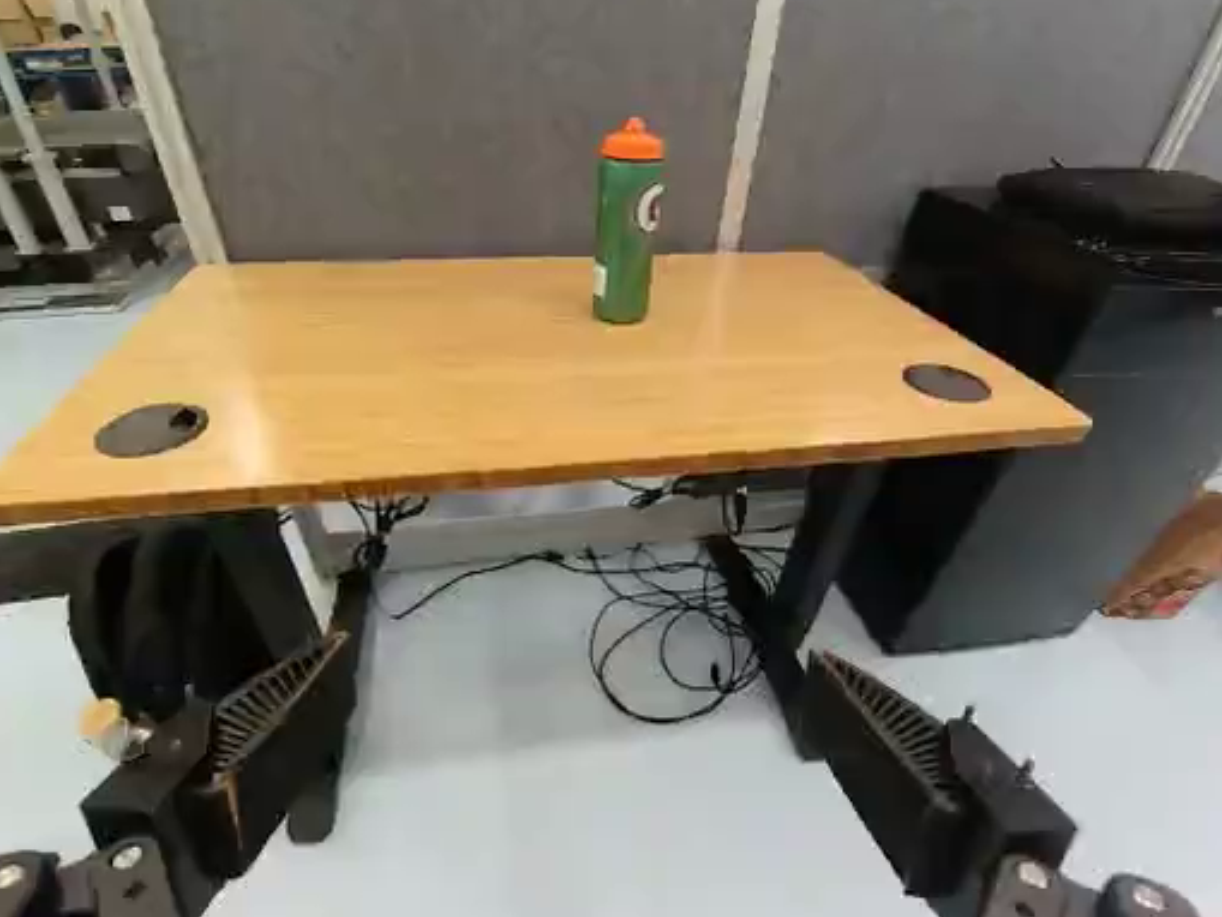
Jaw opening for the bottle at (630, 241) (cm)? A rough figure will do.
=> 7
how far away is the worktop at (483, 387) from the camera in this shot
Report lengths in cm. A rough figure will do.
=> 59
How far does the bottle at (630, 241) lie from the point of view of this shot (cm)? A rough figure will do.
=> 67
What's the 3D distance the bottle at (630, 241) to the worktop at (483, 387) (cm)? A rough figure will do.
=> 26
